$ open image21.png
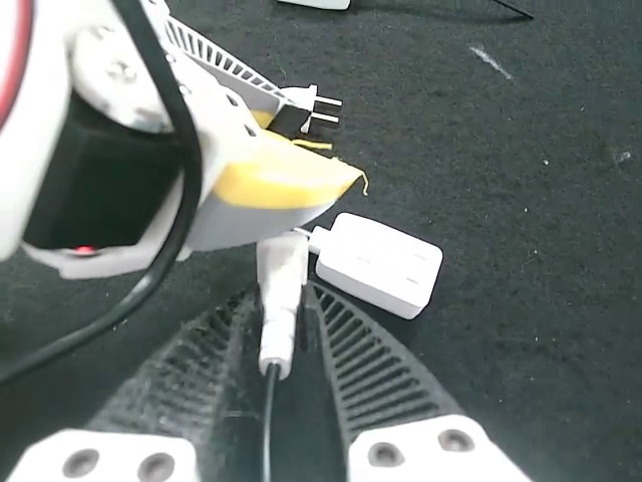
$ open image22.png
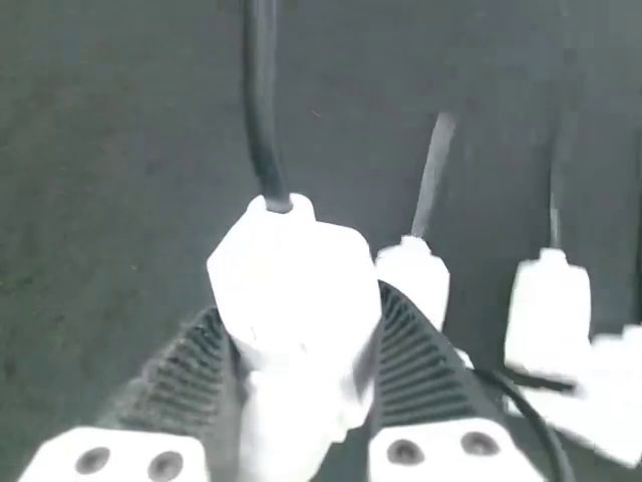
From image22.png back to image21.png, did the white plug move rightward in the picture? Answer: no
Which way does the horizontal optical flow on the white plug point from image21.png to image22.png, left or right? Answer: right
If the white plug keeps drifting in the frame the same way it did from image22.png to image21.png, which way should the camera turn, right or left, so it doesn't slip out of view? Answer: left
